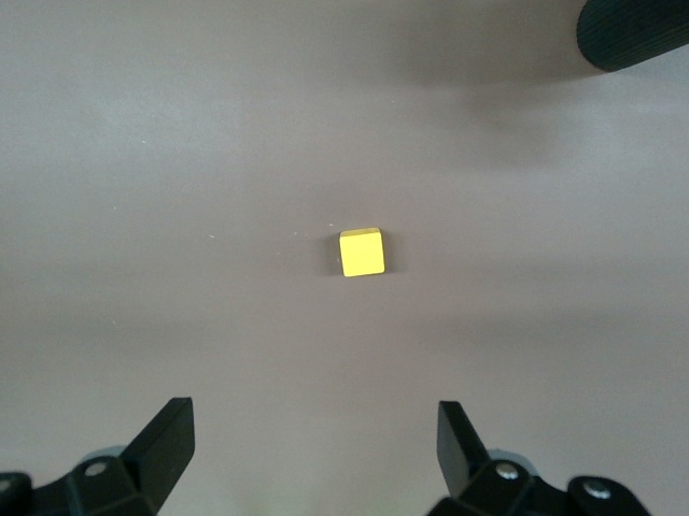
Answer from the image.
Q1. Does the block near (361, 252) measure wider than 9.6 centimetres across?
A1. no

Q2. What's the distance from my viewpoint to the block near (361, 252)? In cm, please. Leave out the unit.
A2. 47.8

